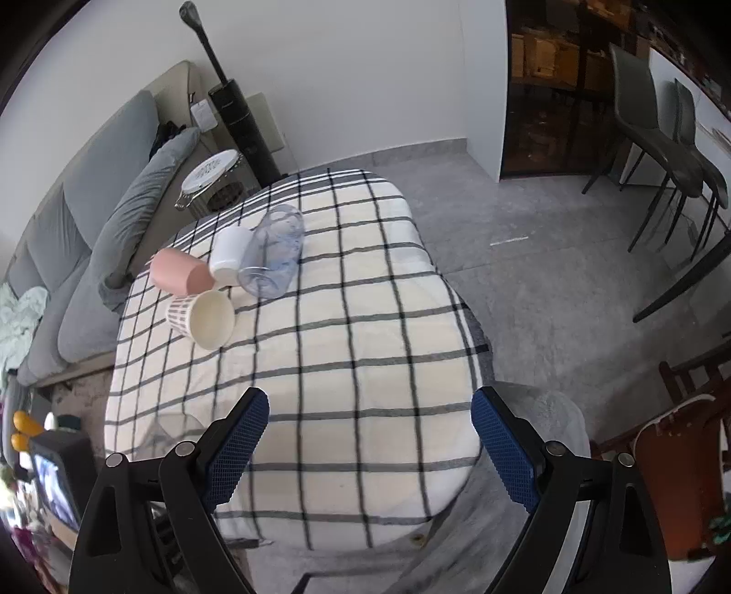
Prompt: I need the actual distance from the spot at pixel [527, 195] to the tablecloth at [366, 347], not the on-screen one. Measure in centimetres.
Response: 117.8 cm

Prompt: Can you tell how far the tablecloth at [366, 347] is from the camera? Measure in centimetres.
Response: 29.1 cm

Prompt: Quick one: the spot at pixel [293, 328] or the spot at pixel [309, 401], which is farther out from the camera?
Response: The spot at pixel [293, 328]

Prompt: Less than 10 cm from the camera: is that where the spot at pixel [359, 342] is? Return a boolean.
Response: False

Prompt: Is the spot at pixel [527, 195] or is the spot at pixel [439, 350] the farther one from the camera?
Response: The spot at pixel [527, 195]

